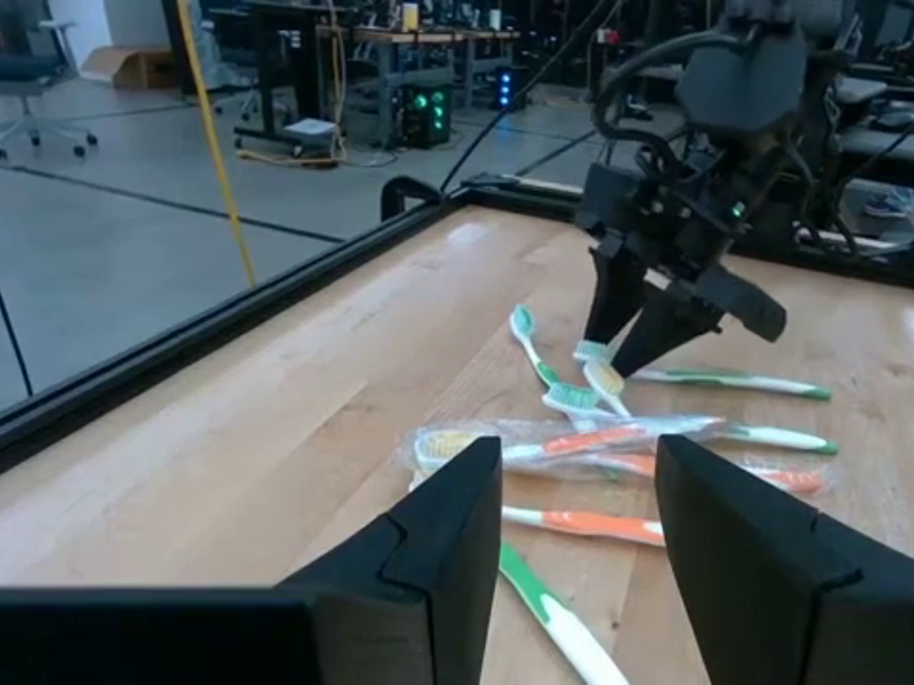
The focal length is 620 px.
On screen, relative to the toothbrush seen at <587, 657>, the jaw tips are higher.
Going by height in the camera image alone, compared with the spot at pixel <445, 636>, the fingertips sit higher.
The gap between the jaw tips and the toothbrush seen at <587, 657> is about 16cm.
